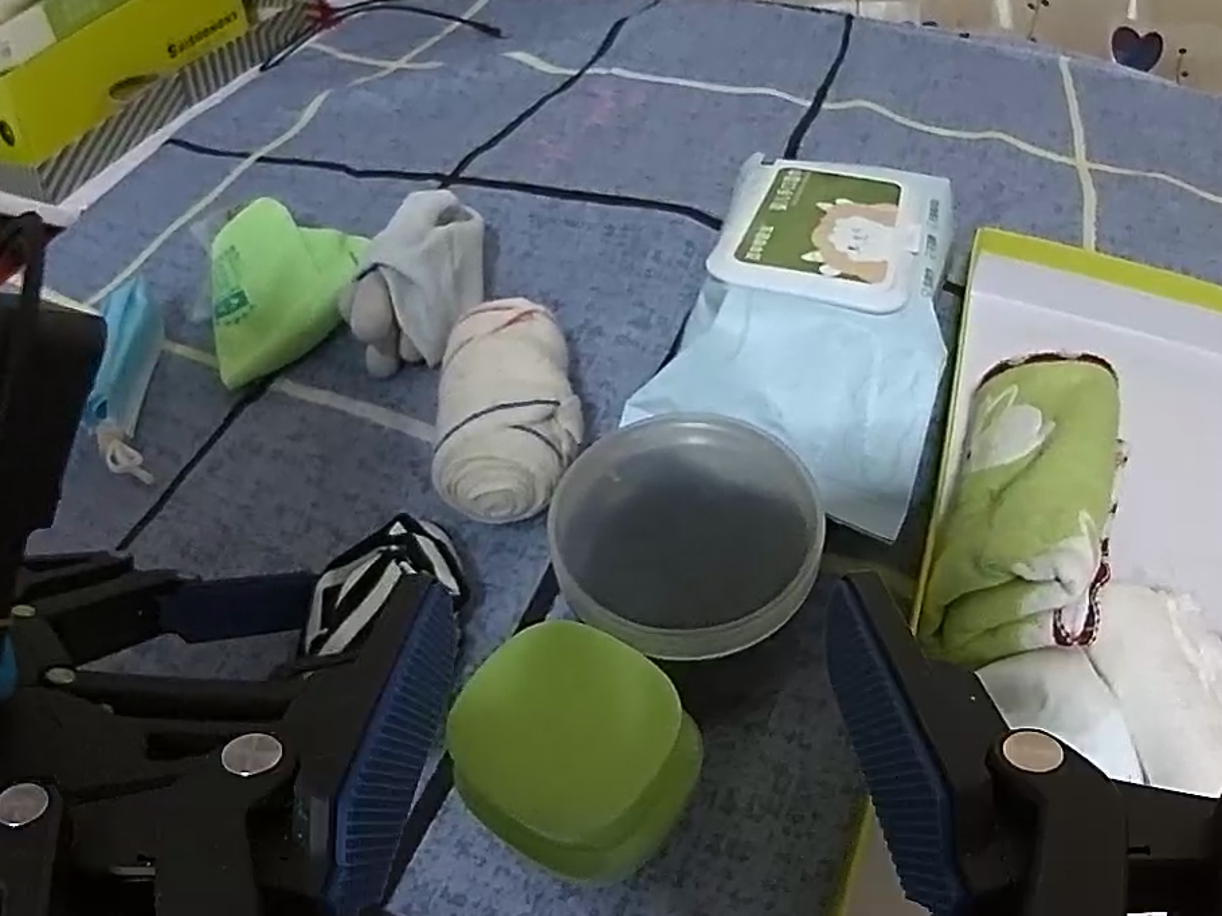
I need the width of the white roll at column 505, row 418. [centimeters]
4.8
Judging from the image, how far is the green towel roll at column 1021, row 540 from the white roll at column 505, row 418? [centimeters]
15.7
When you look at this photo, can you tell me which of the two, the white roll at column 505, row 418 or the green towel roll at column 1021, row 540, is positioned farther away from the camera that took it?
white roll
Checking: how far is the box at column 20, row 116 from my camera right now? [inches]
19.7
